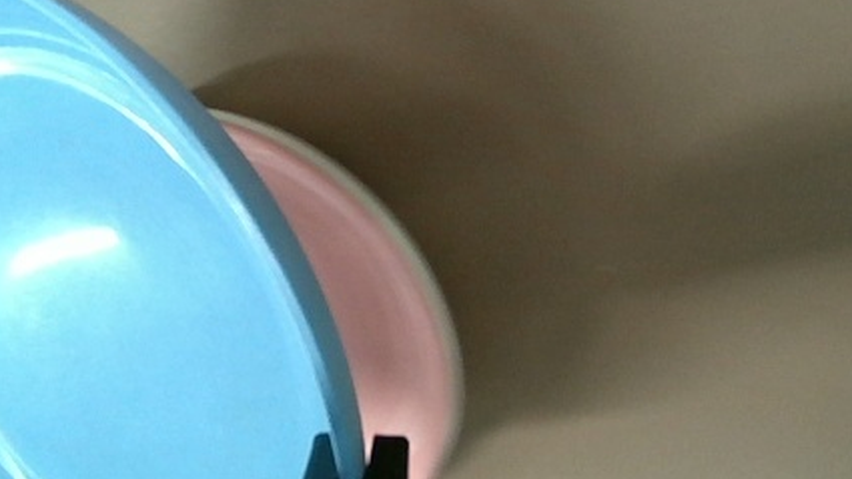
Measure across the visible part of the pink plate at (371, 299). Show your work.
Actual span ≈ 14.0 cm
Edge pixels: (298, 138), (444, 461)
Span in the image = sqrt((444 - 298)^2 + (461 - 138)^2) = 354 px
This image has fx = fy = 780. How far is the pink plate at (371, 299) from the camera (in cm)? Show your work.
Distance from the camera = focal length * actual span / span in the image = 780 * 14.0 / 354 = 30.8 cm
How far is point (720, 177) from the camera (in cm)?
24.5
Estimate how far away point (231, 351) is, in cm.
18.0
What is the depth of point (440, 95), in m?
0.268
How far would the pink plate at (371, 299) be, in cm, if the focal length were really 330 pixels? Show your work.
Distance from the camera = focal length * actual span / span in the image = 330 * 14.0 / 354 = 13.1 cm
